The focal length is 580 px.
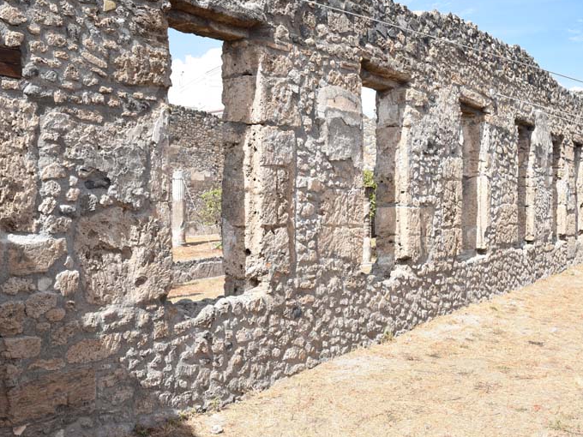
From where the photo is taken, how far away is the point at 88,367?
370cm

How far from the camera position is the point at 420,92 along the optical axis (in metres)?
6.79

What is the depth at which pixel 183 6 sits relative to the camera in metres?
4.27

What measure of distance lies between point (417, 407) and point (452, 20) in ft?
16.5

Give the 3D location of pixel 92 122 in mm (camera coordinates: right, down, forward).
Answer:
(-1257, -606, 3731)

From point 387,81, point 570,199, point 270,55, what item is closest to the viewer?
point 270,55

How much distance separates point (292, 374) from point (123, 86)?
2803mm

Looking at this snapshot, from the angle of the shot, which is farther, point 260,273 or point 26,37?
point 260,273

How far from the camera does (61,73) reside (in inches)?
141

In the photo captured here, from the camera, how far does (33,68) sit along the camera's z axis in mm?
3452

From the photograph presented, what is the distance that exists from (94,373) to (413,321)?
4063 millimetres

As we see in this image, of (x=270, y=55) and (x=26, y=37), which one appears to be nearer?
(x=26, y=37)

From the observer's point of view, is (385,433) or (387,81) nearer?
(385,433)

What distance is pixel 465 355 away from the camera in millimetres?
6045

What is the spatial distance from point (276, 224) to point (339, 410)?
1551mm

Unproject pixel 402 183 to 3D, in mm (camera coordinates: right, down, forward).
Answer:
(1274, -399, 6644)

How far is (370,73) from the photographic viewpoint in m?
6.23

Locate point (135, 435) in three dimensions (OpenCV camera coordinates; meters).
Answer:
(-1.02, 1.42, 3.93)

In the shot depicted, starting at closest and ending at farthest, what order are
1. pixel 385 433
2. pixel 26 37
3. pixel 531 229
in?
pixel 26 37 → pixel 385 433 → pixel 531 229

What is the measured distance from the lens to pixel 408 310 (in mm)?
6704

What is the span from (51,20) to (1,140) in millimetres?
782

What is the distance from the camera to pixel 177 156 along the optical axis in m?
17.7

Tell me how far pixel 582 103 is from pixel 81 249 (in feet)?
40.8
